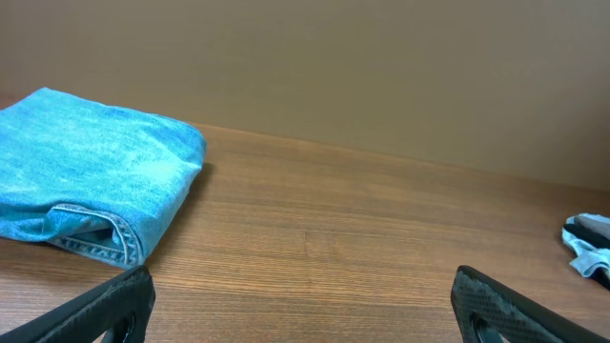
* **shallower of the point at 26,48 and the point at 258,285:** The point at 258,285.
* **3D dist the point at 148,246 to the point at 274,256:** 127 millimeters.
* **range to the point at 233,147:** 535 millimeters.
